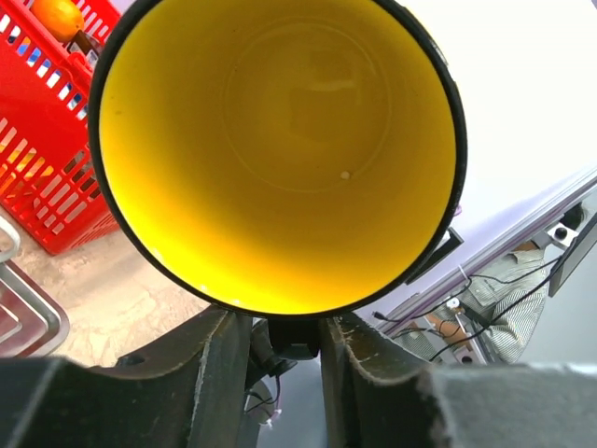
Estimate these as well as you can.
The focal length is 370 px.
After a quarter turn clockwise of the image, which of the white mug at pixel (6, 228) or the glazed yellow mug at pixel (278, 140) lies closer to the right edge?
the glazed yellow mug
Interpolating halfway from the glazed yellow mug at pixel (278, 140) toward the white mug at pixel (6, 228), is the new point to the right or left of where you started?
left
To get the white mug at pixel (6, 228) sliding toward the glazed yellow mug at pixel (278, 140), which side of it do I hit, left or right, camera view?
left
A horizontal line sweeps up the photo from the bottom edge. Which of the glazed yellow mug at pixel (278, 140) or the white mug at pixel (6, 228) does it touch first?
the white mug
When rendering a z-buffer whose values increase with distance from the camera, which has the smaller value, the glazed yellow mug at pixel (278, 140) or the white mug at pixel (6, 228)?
the glazed yellow mug
